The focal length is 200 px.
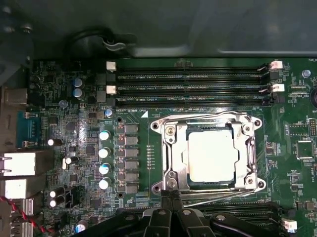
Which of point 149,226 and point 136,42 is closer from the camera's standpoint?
point 149,226

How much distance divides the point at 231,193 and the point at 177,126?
0.078m

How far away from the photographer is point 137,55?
18.0 centimetres

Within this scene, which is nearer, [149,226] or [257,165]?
[149,226]

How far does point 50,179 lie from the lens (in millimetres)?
169

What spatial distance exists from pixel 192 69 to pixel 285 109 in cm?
9.6

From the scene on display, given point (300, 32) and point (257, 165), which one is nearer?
point (300, 32)

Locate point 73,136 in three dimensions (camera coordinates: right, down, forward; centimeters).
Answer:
(-7.5, 1.3, 17.3)

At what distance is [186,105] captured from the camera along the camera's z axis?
178 mm

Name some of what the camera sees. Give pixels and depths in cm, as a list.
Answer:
- cpu cover (247,147): 17.3 cm

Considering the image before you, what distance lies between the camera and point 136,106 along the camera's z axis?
17.4 cm

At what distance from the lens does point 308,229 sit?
0.176m

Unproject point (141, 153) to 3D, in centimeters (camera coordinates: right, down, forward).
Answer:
(-1.5, 2.8, 17.4)

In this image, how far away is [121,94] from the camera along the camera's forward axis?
0.173m

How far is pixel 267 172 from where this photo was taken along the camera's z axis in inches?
7.00

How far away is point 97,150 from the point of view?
17.3 centimetres

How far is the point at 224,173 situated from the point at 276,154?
0.056 metres

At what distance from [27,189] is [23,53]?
9.7cm
